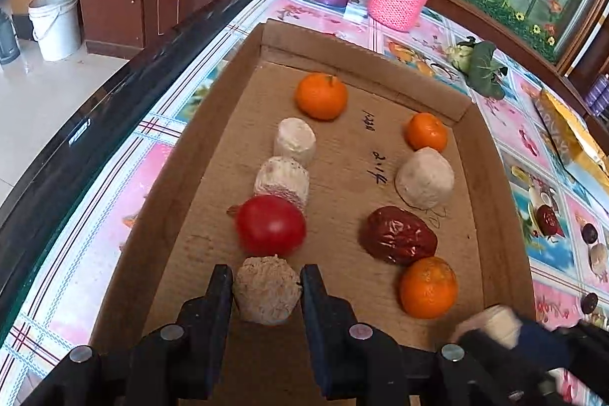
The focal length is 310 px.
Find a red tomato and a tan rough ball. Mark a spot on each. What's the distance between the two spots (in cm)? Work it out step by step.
Red tomato: at (271, 225), depth ≈ 13.0 cm
Tan rough ball: at (267, 296), depth ≈ 11.2 cm
Difference in the image plane ≈ 2.6 cm
Depth difference = 13.0 - 11.2 = 1.8 cm
Straight-line distance = √(difference in the image plane² + depth difference²) = √(2.6² + 1.8²) = 3.2 cm
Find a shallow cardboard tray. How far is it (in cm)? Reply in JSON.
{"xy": [189, 177], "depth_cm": 15.1}
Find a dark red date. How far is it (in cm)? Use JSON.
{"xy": [398, 240], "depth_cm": 14.3}
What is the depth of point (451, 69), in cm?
34.2
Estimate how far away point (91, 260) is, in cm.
13.2
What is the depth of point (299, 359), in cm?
12.2
